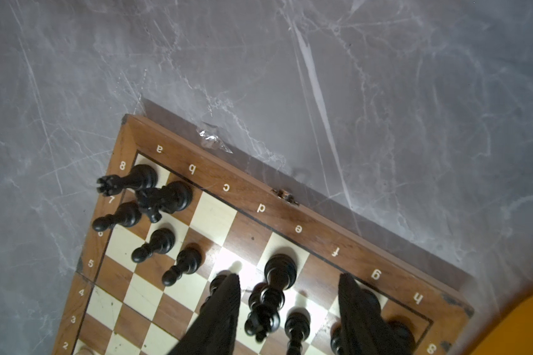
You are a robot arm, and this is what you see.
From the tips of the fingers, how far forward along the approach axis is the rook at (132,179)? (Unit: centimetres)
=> Estimated 4.8 centimetres.
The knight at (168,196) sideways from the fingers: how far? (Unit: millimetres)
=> 68 millimetres to the left to line up with the knight at (168,196).
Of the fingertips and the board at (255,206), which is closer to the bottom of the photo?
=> The fingertips are nearer the bottom of the photo than the board at (255,206).
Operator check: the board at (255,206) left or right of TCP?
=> I'm going with left.
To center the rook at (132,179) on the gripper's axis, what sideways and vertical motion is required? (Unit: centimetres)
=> To line the gripper up with the rook at (132,179) in its own frame, it should move 9.2 centimetres to the left and 2.4 centimetres up.
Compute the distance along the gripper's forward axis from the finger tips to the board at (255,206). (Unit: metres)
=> 0.045 metres in the pointing direction.
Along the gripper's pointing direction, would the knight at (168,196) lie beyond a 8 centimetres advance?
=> Nope.
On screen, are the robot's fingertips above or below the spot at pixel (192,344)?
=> The robot's fingertips appear above the spot at pixel (192,344) in the photo.
